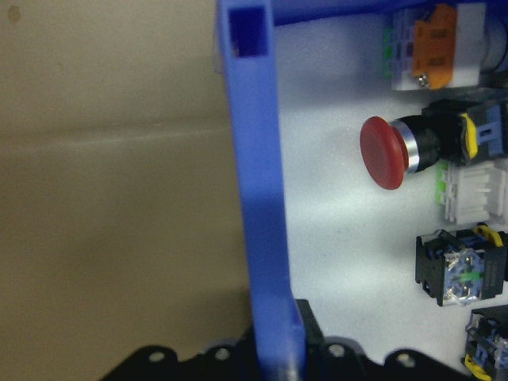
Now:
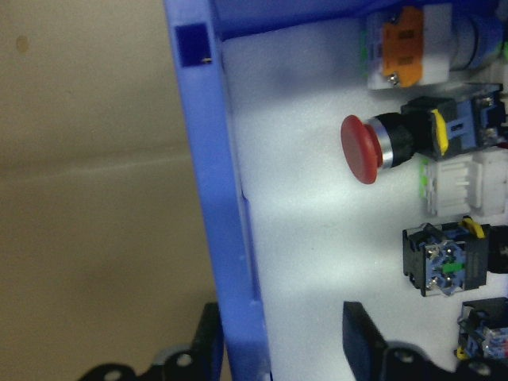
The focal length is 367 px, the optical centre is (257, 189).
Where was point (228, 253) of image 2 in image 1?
moved
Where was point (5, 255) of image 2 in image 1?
out of view
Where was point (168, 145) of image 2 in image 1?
[156, 122]
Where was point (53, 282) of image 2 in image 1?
[35, 256]
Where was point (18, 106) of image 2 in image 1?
[7, 76]
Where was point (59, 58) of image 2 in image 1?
[50, 30]
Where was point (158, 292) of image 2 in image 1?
[140, 270]
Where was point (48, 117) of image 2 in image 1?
[37, 89]
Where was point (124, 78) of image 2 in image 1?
[114, 53]
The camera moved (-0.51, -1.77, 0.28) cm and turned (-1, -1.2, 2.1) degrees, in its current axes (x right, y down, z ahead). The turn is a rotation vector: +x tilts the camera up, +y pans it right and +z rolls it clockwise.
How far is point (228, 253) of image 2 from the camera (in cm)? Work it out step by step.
In image 1: it moved, so can't triangulate
Depth by eye ≈ 11.7 cm
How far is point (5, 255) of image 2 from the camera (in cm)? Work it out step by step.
In image 1: out of view, so can't triangulate
Depth by eye ≈ 25.6 cm
